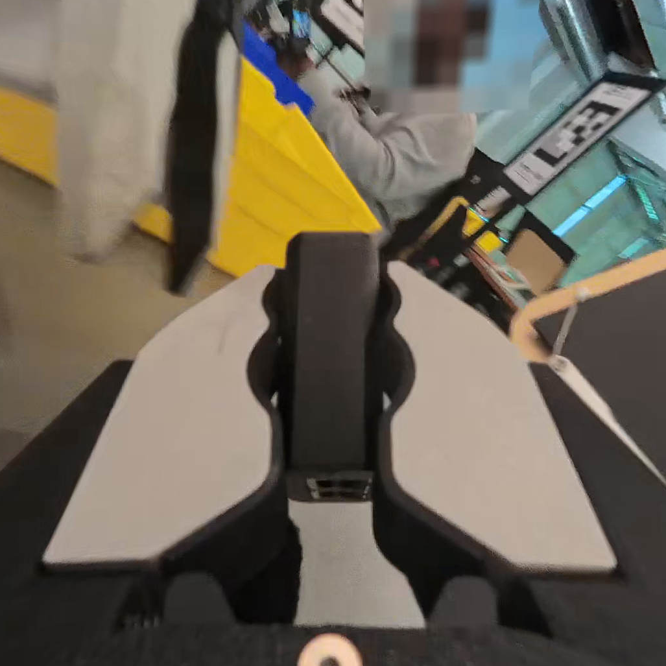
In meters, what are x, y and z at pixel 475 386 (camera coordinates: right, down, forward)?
(0.024, 0.009, 0.089)

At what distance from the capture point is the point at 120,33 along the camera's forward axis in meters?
0.101

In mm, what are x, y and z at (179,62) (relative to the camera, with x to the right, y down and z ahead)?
(-50, -89, 167)

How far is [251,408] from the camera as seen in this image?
8.4 cm

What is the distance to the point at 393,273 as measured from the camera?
0.120 meters

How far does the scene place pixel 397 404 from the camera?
0.305 ft

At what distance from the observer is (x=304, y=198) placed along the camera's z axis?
1.168 feet

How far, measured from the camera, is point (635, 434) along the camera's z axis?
13.28 inches

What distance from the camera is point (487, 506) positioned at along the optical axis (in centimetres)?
7.0

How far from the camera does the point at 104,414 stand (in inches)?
3.26

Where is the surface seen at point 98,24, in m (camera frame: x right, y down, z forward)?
(-0.046, -0.061, 0.100)

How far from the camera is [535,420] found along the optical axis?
82mm
